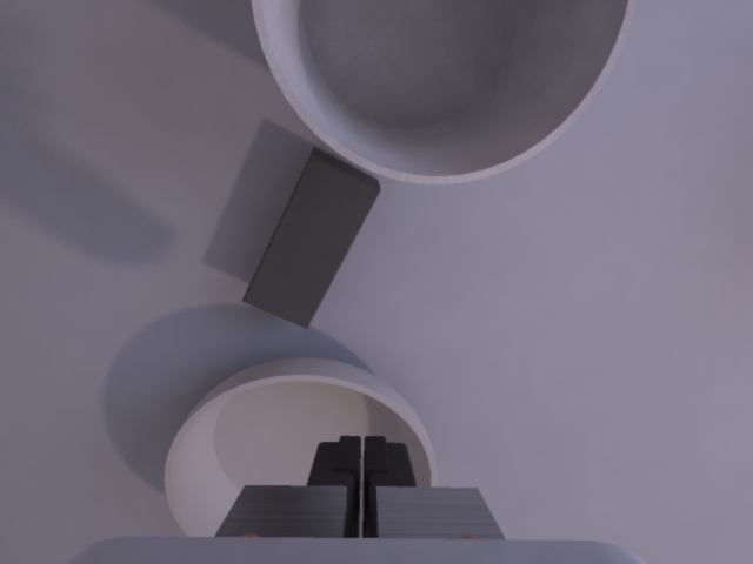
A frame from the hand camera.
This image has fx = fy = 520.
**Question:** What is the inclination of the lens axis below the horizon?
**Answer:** 67°

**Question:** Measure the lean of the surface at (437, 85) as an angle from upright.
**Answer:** 90°

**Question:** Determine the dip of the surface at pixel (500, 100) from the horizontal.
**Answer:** 86°

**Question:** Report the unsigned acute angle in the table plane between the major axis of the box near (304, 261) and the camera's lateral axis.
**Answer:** 62°

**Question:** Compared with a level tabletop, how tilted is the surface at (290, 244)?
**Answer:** 0°

